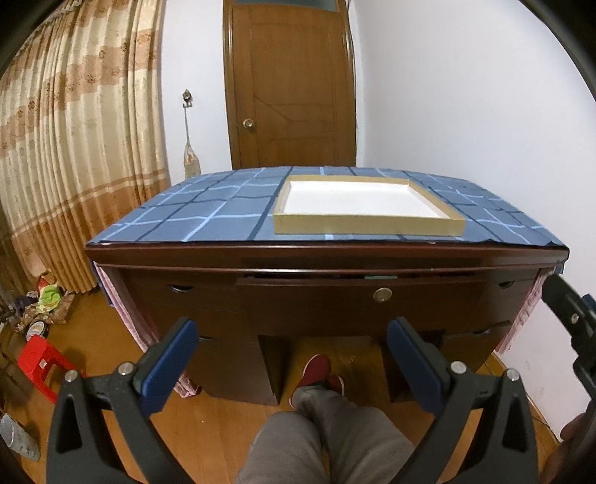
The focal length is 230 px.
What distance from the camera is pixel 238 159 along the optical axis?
1.455m

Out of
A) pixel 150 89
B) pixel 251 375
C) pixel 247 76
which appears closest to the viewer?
pixel 251 375

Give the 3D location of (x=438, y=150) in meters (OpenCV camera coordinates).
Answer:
(0.704, -0.502, 0.856)

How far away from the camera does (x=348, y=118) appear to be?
1405mm

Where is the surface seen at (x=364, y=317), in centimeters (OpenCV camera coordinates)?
(12.1, 10.4, 35.8)

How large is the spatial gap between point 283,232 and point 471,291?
1.193 ft

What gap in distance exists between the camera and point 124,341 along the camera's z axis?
3.176 ft

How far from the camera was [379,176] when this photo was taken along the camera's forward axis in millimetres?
659

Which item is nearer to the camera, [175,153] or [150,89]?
[150,89]

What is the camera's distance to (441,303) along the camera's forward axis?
1.127ft

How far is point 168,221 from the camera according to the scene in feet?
1.308

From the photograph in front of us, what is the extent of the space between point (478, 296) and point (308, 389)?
0.511m

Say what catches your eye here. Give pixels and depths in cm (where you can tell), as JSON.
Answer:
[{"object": "blue checked cloth", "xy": [209, 219], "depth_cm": 38.7}, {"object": "red stool", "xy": [39, 359]}, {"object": "shallow wooden tray", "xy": [367, 223], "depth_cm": 30.5}, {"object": "round brass lock", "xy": [383, 295], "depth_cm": 32.7}, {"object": "door", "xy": [291, 85], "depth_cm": 126.8}]

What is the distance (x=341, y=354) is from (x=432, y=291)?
2.388 feet

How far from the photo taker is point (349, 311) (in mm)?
350

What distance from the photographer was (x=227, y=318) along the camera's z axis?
452 mm

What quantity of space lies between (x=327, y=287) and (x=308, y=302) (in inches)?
1.59

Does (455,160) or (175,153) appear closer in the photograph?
(455,160)
